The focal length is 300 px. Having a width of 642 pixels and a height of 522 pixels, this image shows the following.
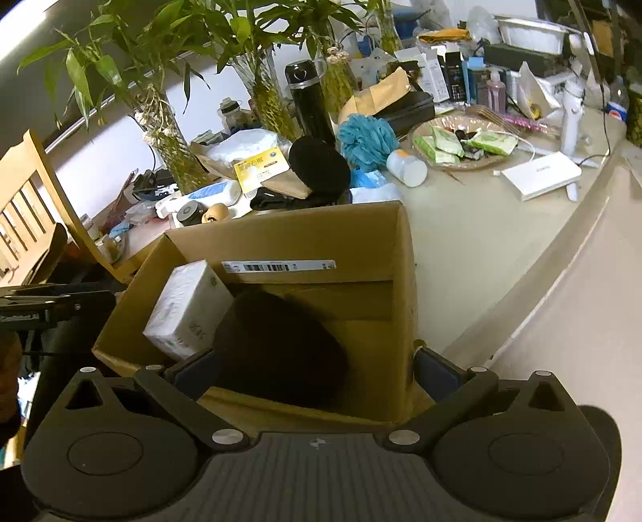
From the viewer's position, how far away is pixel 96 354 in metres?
0.21

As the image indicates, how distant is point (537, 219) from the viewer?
1.257 feet

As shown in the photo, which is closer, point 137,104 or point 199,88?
point 137,104

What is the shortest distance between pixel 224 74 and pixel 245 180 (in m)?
0.73

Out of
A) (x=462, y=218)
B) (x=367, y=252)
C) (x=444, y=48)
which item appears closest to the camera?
(x=367, y=252)

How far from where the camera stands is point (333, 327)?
1.083ft

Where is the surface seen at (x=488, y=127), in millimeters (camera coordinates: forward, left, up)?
(543, -391, 345)

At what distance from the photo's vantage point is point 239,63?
1.778ft

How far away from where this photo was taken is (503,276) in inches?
13.65

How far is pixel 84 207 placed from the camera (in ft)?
3.11

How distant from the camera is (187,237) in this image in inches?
12.00

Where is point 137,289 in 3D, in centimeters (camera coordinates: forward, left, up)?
(26.6, 18.2, -1.0)

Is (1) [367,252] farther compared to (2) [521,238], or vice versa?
(2) [521,238]

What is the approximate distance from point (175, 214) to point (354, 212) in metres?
0.58

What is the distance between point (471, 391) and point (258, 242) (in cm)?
24.5

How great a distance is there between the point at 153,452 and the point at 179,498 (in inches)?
0.53

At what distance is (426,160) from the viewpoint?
0.54 meters

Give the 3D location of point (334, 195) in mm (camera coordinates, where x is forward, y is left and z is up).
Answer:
(491, -29, 139)

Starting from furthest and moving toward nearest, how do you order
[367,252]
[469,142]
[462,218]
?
[469,142] > [462,218] > [367,252]

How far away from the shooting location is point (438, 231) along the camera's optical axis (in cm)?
43.0

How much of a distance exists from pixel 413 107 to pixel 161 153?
1.944 ft

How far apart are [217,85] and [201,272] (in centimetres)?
106.4

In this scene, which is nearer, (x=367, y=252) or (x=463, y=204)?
(x=367, y=252)
